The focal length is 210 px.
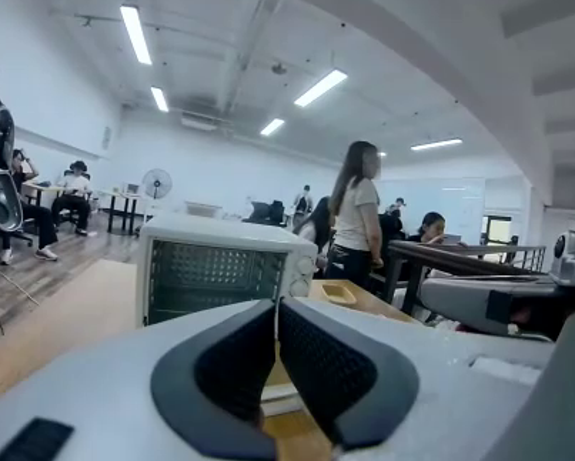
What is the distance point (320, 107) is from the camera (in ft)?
13.719

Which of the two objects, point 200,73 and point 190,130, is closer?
point 200,73

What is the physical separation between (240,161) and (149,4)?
12.868 ft

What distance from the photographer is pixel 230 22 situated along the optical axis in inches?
77.91

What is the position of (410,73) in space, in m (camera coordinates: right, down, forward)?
(2.041, -2.433, 2.657)

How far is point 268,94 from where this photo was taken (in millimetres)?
3948

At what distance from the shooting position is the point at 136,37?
5.197 ft

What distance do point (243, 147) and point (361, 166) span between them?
4601 millimetres

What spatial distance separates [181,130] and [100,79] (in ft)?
7.311

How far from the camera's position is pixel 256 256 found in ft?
2.447

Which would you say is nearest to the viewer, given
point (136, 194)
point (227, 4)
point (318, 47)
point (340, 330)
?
point (340, 330)

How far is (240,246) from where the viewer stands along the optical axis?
1.575 ft

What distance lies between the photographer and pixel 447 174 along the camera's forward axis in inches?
171.32

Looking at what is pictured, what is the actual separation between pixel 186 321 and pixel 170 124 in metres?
5.880

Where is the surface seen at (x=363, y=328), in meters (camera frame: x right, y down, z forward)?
(0.029, 0.039, 0.082)

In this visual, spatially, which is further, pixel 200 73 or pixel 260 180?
pixel 260 180

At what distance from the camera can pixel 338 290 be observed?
0.922 metres

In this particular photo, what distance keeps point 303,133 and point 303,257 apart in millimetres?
5576

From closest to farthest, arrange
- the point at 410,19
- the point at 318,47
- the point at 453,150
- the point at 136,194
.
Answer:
the point at 410,19, the point at 318,47, the point at 136,194, the point at 453,150

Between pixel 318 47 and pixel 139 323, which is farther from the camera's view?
pixel 318 47

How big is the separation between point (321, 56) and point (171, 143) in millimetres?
3963

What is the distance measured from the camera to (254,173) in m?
5.405

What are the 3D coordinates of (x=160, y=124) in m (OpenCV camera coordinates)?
(-3.154, -2.519, 4.404)
